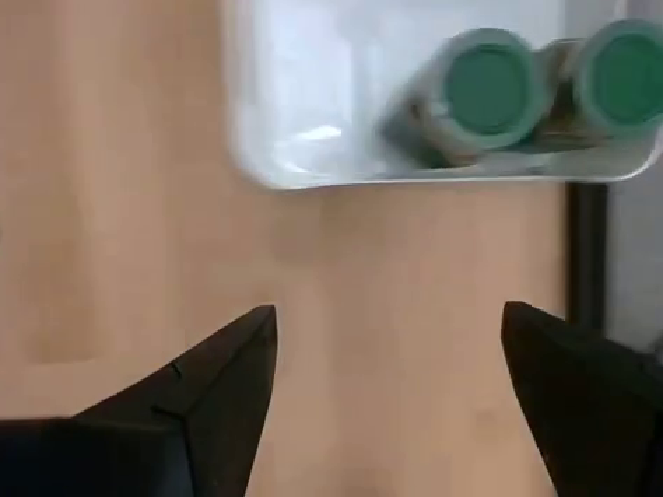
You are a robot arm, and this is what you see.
- Which side of the green lid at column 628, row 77 is the green-lidded jar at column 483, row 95 not on, left or right?
- Right
- Is the gripper's right side, from the camera's view, the side facing the green-lidded jar?
- Yes
- Should a hand pushing the green lid toward the gripper rest on its left side, camera's view?
- No
